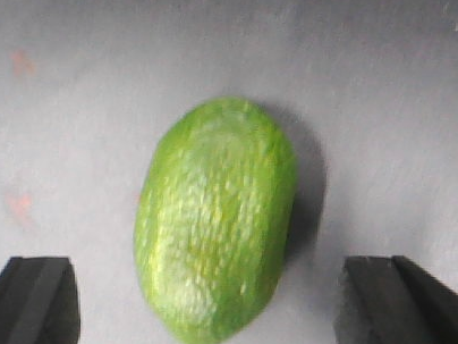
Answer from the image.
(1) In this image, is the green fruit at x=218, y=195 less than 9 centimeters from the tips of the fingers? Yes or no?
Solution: yes
